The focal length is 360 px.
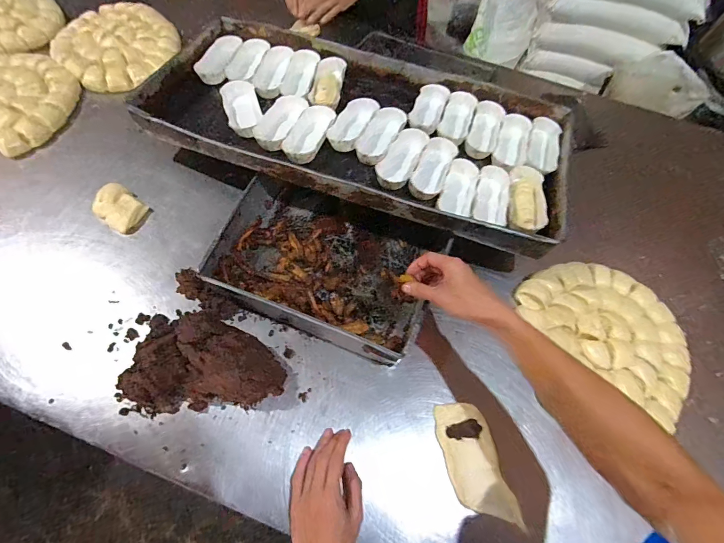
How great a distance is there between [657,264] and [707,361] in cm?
23.1

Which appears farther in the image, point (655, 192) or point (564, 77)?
point (564, 77)

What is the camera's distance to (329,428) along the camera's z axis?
537 millimetres

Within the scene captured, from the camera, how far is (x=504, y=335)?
453mm

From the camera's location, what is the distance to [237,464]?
0.504 m

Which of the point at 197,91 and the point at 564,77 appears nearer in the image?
the point at 197,91

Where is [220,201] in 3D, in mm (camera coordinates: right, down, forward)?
(-286, -142, 728)

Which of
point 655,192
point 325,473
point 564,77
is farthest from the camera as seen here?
point 564,77

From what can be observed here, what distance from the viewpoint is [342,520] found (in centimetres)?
45.1

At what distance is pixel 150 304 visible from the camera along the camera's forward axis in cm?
59.8

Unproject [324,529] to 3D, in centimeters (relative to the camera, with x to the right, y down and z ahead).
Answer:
(-4.6, 31.4, 44.2)

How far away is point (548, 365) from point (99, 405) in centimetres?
61.1

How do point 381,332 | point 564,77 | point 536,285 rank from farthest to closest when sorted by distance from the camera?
point 564,77 → point 536,285 → point 381,332

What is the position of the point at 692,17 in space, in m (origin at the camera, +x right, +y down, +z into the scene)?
(1.641, -1.267, 1.793)

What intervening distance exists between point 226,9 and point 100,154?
795 mm

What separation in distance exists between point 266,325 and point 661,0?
8.379 ft

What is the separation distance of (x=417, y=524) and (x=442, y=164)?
608 mm

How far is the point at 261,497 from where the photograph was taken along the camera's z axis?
0.488 m

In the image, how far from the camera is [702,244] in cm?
80.3

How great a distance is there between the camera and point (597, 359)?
0.617 m

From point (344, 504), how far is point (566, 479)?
1.122 ft

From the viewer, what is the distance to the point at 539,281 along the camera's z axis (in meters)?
0.685

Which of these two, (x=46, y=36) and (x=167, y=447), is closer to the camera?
(x=167, y=447)
